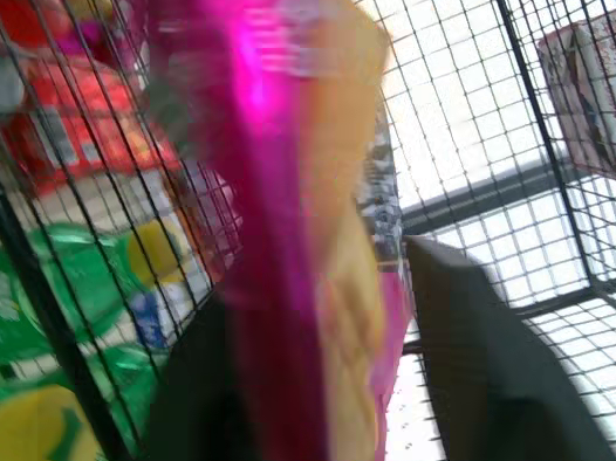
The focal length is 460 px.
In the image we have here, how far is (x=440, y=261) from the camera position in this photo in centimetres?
8.2

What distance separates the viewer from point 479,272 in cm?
7.8

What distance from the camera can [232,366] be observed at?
0.065 m

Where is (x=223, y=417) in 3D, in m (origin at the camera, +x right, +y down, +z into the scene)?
(-0.012, 0.026, 0.063)

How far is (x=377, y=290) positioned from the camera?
0.294ft

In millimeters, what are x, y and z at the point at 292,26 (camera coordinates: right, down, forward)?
(-2, -28, 62)

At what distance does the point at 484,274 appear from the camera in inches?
3.08

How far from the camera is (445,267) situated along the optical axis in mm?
80

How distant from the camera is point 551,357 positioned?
2.66 inches

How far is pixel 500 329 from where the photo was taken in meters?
0.070

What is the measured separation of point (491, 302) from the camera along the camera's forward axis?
7.3cm
